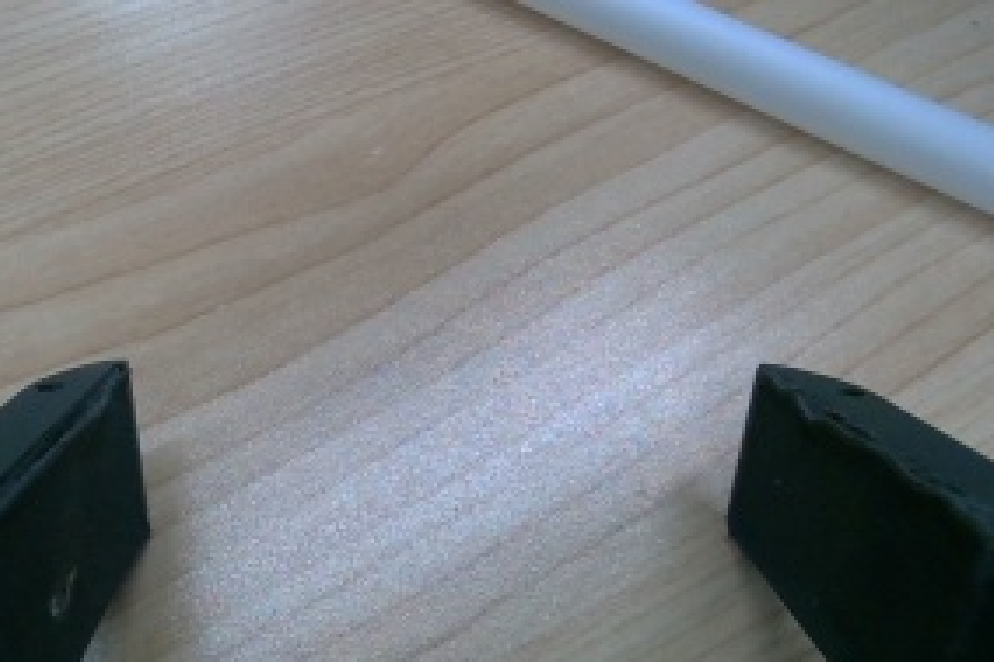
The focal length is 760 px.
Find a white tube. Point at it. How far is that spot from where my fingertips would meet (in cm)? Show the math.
Where the fingertips would meet: at (425, 387), depth ≈ 10.8 cm
White tube: at (859, 113), depth ≈ 13.1 cm
Forward = object depth - fingertip depth = 13.1 - 10.8 = 2.3 cm
Right of the fingertips ≈ 7.7 cm
Down from the fingertips ≈ -4.9 cm
Straight-line distance = √(forward² + right² + down²) = √(2.3² + 7.7² + (-4.9)²) = 9.4 cm
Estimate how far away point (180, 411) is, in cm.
11.0
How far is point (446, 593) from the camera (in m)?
0.100
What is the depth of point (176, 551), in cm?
10.1
